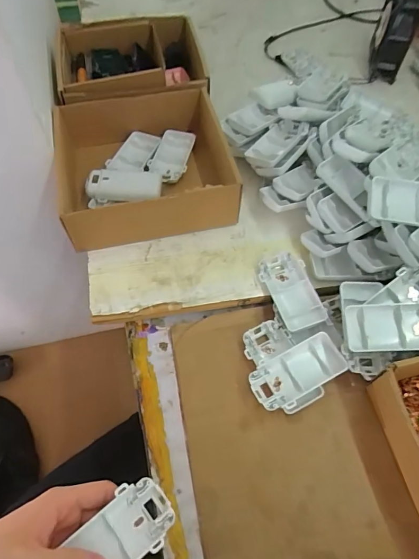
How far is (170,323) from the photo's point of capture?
1.478 ft

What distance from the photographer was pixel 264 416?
0.393 metres

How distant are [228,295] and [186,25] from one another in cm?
45.5

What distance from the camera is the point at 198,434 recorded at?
0.388 meters

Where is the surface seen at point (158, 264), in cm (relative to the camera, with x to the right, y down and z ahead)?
(-6.1, -1.7, 46.6)

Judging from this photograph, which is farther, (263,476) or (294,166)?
(294,166)

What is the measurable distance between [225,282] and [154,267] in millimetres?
87

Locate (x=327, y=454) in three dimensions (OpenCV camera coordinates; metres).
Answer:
(0.111, 0.165, 0.366)

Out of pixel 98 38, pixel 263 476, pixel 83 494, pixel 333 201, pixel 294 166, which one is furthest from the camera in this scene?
pixel 98 38

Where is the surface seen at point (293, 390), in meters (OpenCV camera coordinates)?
(0.084, 0.112, 0.391)

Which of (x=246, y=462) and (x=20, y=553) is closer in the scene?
(x=20, y=553)

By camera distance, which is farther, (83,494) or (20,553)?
(83,494)

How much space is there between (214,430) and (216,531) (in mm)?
86

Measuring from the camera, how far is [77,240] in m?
0.453

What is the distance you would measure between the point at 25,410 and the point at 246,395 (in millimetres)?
576

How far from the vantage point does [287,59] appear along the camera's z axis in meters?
0.666

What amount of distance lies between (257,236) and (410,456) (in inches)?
11.16

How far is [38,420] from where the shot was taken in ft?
2.551

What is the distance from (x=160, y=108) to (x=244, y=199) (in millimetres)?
169

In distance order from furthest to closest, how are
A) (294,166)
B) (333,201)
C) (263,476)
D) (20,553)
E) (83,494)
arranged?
(294,166), (333,201), (263,476), (83,494), (20,553)

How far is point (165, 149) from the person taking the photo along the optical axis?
0.552 metres

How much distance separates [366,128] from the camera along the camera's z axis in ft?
1.685

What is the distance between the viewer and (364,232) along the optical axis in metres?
0.441
